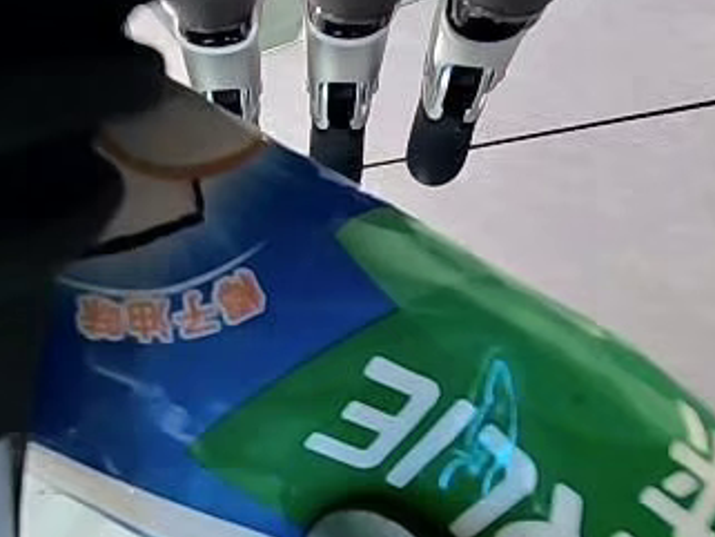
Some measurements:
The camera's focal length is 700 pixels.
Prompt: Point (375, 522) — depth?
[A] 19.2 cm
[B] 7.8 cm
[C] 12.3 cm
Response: B

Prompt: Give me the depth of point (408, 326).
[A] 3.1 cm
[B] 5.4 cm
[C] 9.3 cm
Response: C

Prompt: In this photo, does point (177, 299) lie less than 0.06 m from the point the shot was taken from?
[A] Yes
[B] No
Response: B

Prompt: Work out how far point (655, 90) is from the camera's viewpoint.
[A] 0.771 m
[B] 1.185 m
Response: A

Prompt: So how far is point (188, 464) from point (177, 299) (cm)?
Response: 2.1 cm.

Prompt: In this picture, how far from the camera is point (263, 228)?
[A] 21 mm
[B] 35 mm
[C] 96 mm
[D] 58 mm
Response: C

